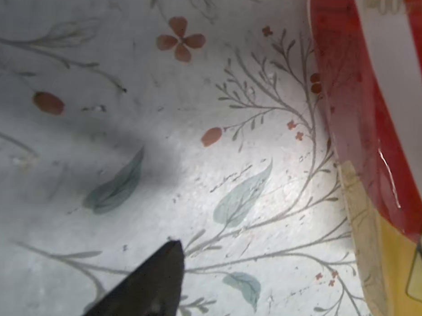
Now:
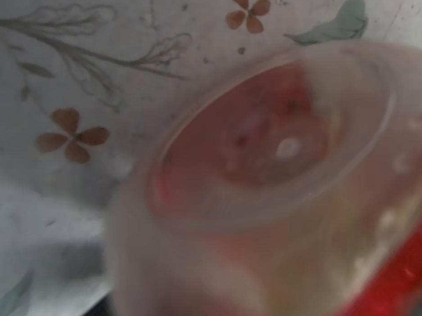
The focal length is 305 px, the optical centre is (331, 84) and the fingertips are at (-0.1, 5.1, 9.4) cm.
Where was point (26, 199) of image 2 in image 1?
[146, 87]
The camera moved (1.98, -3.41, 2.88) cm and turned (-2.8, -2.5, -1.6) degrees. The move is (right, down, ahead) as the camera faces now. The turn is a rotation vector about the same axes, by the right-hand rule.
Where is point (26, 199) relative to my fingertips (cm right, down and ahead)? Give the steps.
Match in image 1: (146, 87)
Lens distortion: small
Without the rotation = (146, 87) rotated by (2.8, 2.5, 1.6) degrees = (164, 67)
Disparity in x = 164 - 26 = 138 px
Pixels from centre = 164 - 331 = -167 px
Depth = (focal length * move right - pixels from centre * move ahead) / disparity = (305 * 1.98 - (-167) * 2.88) / 138 = (603.9 - (-480.96)) / 138 = 1084.86 / 138 = 7.9 cm
Right of the camera ≈ -8.0 cm
Down from the camera ≈ 2.8 cm
From the fingertips = (right, down, depth) - fingertips = (-8.0, 2.8, 7.9) - (-0.1, 5.1, 9.4) = (-7.9, -2.3, -1.5) cm
Between the fingers? no
